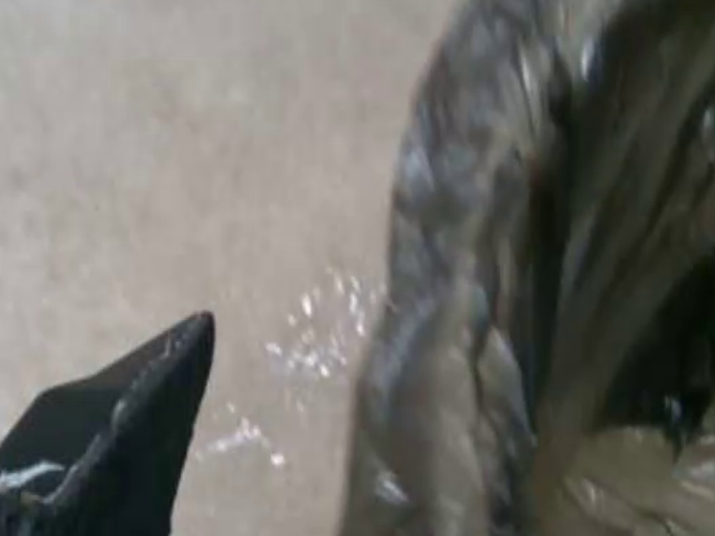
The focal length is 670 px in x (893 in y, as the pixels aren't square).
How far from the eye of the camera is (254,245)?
1.364ft

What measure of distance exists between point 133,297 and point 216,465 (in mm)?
99

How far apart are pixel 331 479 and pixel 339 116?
0.196 metres

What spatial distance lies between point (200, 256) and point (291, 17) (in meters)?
0.164

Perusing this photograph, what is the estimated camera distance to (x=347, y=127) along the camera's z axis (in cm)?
45.8

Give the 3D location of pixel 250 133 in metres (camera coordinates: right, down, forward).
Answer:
(-0.069, -0.065, 0.455)

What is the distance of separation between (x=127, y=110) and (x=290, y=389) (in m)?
0.196

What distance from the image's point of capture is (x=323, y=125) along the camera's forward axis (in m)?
0.459

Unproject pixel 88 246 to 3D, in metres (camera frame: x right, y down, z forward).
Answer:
(-0.160, -0.008, 0.417)

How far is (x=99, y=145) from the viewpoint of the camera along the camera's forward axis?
453 mm

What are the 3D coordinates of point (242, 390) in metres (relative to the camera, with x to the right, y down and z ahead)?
(-0.062, 0.051, 0.371)

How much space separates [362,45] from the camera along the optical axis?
0.490 meters

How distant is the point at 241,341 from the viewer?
15.19 inches

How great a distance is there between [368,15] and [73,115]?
208 millimetres

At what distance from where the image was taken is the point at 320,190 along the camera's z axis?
0.434 meters

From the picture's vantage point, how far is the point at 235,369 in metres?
0.378

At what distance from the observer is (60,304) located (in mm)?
398
